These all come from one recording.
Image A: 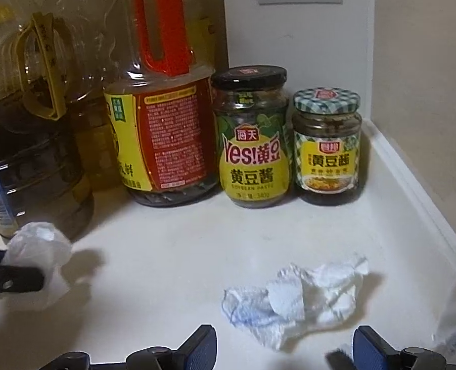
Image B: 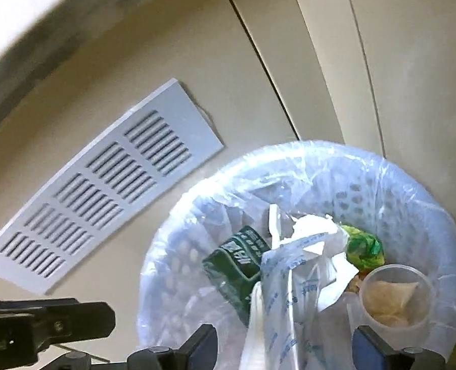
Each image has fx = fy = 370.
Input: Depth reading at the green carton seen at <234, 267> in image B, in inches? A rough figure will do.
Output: about 11 in
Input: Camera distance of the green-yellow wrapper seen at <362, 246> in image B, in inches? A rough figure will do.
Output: about 12 in
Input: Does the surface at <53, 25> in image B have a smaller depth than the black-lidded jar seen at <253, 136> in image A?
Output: yes
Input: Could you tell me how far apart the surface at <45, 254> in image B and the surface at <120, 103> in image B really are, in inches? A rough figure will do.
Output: about 6 in
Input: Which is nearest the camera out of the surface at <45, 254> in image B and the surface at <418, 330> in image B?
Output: the surface at <418, 330> in image B
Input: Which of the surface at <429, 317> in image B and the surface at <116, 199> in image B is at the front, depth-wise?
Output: the surface at <429, 317> in image B
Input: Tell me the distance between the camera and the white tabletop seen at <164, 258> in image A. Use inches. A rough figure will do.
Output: about 12 in
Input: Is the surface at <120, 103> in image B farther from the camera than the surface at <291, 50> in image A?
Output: no
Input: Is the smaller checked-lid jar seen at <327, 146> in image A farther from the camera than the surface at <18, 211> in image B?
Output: yes
